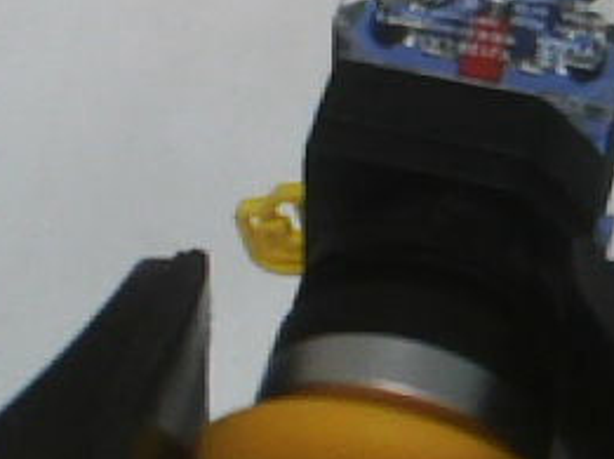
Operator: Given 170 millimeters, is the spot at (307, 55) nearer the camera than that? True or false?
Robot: False
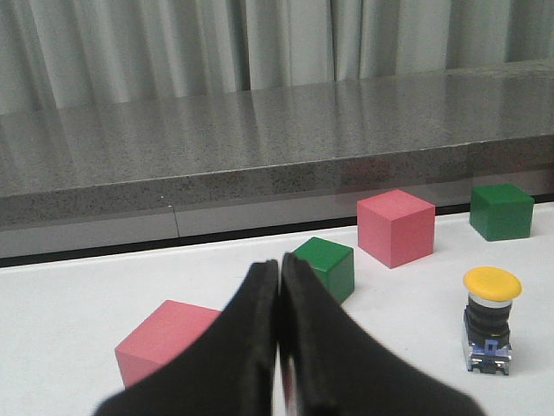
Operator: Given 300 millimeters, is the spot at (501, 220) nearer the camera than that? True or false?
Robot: False
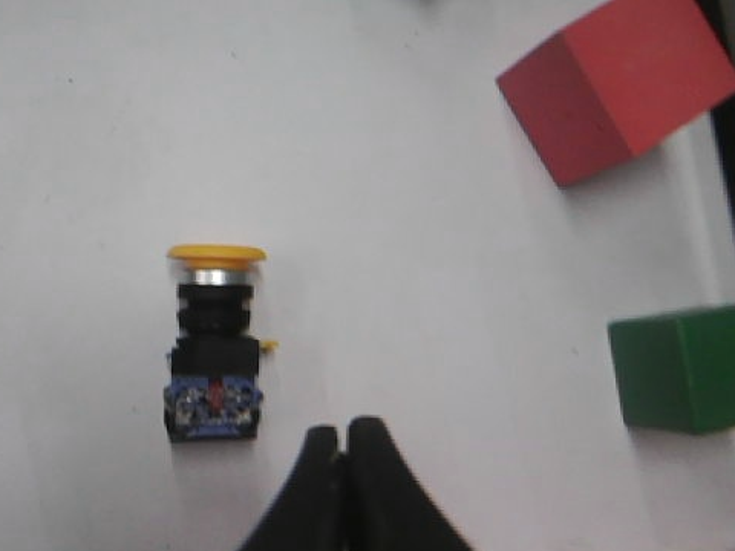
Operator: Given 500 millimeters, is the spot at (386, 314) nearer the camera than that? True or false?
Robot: True
